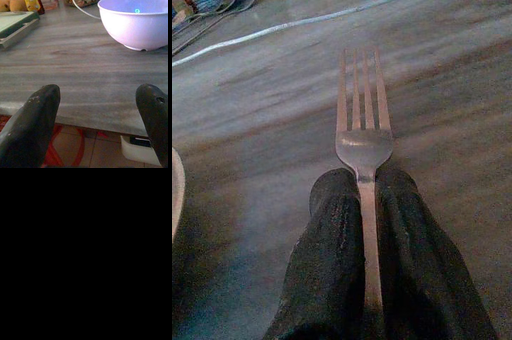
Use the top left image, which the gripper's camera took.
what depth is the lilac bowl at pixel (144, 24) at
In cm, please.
Approx. 15.2 cm
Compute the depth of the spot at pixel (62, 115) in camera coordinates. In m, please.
Approx. 0.146 m
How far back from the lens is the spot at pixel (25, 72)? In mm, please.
Approx. 208 mm
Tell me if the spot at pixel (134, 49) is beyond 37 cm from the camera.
Nope
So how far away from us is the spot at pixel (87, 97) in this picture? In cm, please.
Approx. 15.7 cm
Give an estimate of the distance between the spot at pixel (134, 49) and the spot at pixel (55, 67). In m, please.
Approx. 0.118 m
